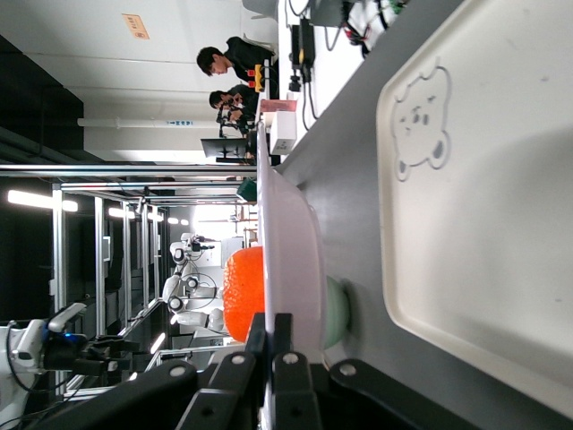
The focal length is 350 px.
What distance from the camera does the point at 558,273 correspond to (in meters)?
0.195

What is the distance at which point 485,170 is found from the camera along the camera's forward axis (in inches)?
9.98

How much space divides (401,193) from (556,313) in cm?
20.6

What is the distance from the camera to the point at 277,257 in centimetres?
16.9

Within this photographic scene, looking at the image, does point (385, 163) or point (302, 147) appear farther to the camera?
point (302, 147)

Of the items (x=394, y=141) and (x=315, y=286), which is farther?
(x=394, y=141)

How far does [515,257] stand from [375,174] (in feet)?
0.811

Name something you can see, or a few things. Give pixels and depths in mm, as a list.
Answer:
- tray [483,224]: 257 mm
- plate [291,260]: 171 mm
- orange [243,294]: 204 mm

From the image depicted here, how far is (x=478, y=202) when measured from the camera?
10.31 inches

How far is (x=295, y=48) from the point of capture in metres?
0.909

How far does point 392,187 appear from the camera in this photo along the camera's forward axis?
40.6cm

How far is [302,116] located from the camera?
39.28 inches

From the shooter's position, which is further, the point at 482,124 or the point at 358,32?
the point at 358,32

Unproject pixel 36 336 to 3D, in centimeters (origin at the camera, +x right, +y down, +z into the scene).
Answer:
(-50.9, 24.1, 69.0)

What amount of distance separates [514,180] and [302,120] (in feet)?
2.725

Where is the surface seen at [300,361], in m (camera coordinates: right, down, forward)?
(0.004, 0.050, 0.118)

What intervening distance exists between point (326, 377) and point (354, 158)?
460 mm

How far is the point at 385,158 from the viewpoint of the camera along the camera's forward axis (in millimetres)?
418
